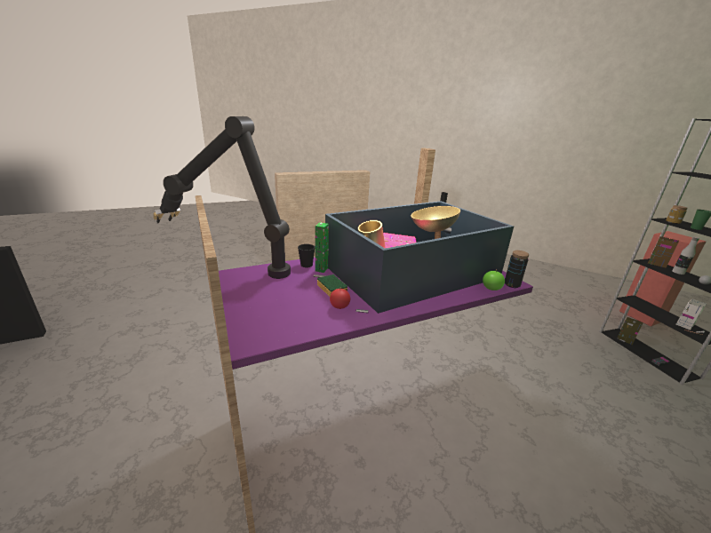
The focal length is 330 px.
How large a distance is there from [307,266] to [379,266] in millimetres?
435

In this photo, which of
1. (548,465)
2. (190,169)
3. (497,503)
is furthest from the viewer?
(548,465)

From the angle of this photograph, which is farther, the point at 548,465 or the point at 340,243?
the point at 548,465

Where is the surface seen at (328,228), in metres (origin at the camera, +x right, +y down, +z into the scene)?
(-0.104, -0.145, 1.285)

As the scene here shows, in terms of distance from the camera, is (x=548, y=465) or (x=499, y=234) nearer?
(x=499, y=234)

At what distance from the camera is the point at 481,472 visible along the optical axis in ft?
4.787

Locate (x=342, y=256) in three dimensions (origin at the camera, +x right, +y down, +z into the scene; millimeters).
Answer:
(-47, -38, 1225)

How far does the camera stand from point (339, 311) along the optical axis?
107.6 centimetres

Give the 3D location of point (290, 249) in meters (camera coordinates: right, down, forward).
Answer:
(-0.557, -0.148, 2.843)

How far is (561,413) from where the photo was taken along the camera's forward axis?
177.2cm

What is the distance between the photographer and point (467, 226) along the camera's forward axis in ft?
4.743

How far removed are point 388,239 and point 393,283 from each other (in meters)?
0.328

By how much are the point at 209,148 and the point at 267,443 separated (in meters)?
1.282

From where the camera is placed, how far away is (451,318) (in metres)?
2.550

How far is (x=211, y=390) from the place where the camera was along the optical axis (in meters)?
1.802

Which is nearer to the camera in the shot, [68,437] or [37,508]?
[37,508]

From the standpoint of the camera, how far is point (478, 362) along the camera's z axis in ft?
6.906

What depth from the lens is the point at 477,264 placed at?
48.92 inches

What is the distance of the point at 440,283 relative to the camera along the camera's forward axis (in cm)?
117.7

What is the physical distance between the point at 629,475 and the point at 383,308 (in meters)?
1.429

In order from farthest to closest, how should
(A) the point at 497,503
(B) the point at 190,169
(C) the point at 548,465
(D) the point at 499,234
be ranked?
(C) the point at 548,465 → (A) the point at 497,503 → (D) the point at 499,234 → (B) the point at 190,169

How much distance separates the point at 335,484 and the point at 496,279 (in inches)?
41.60

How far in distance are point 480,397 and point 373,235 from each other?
4.010 ft
